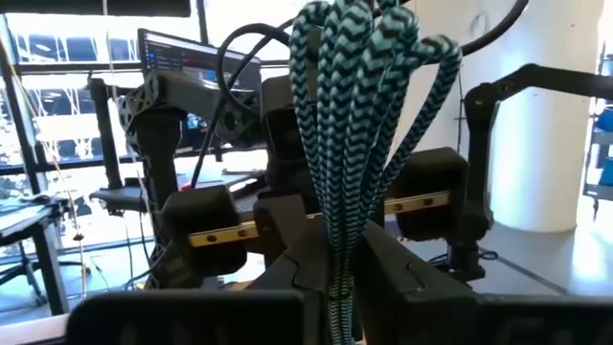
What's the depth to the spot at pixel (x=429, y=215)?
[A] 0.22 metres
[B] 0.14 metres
[A] 0.22 metres
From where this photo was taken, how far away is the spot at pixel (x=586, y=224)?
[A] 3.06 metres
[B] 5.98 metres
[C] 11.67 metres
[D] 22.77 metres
[A] 3.06 metres
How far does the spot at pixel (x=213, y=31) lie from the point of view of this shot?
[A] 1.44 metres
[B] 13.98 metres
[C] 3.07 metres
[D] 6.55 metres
[C] 3.07 metres
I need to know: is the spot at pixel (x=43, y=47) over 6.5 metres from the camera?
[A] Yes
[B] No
[B] No
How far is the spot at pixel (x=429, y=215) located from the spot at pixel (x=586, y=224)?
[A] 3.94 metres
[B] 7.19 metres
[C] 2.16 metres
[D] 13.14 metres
[A] 3.94 metres
